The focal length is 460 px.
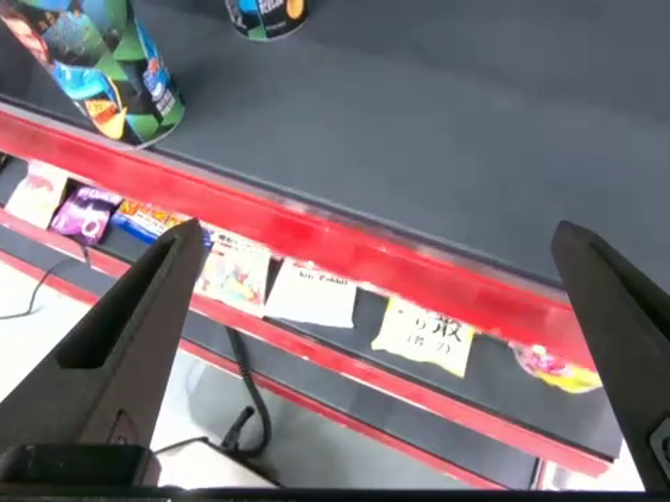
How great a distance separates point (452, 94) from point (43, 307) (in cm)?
142.8

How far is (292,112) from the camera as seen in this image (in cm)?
32.6

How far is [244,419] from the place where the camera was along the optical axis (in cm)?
110.1

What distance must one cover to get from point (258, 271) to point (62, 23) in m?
0.501

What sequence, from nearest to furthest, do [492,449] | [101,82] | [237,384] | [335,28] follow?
[101,82]
[335,28]
[492,449]
[237,384]

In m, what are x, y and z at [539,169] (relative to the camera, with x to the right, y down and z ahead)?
(0.125, -0.050, 0.279)

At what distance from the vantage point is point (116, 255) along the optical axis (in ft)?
2.588

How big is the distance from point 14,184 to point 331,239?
88.3cm

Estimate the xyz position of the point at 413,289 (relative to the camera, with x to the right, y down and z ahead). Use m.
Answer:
(0.048, 0.023, 0.277)

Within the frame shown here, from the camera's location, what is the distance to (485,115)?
0.305 m

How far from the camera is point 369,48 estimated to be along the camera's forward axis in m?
0.351

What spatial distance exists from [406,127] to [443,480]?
936 mm

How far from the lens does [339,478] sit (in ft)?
3.405

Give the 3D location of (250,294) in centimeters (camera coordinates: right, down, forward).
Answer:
(-13.0, 6.8, 70.9)

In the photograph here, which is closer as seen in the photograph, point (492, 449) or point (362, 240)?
point (362, 240)

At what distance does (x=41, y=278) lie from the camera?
132.2 cm

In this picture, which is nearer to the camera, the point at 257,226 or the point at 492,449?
the point at 257,226

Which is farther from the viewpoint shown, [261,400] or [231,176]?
[261,400]

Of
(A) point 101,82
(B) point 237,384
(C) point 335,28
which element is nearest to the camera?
(A) point 101,82

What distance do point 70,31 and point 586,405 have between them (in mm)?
668

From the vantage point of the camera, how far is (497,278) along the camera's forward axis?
252 mm

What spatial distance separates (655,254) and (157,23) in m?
0.415

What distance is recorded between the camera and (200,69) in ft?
1.186
